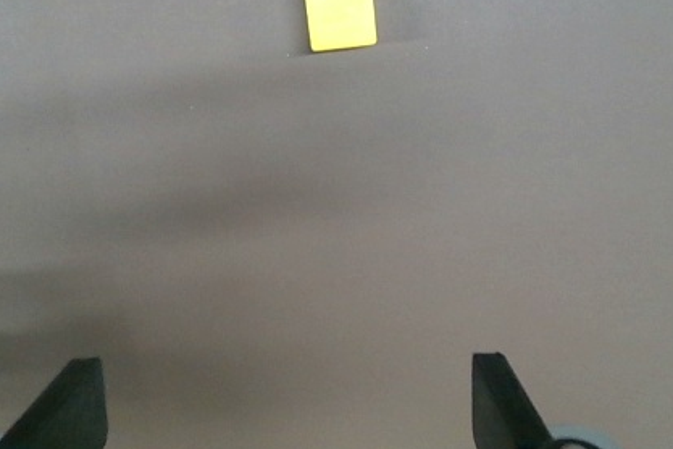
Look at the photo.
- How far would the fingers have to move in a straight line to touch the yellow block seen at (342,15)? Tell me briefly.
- 346 millimetres away.
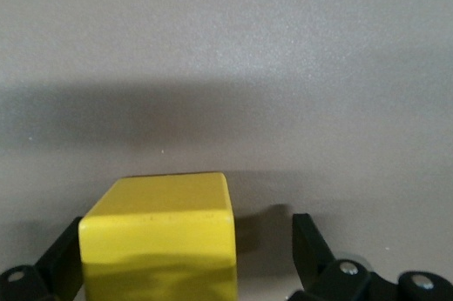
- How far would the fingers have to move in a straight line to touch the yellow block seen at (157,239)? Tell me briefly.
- 58 millimetres away.
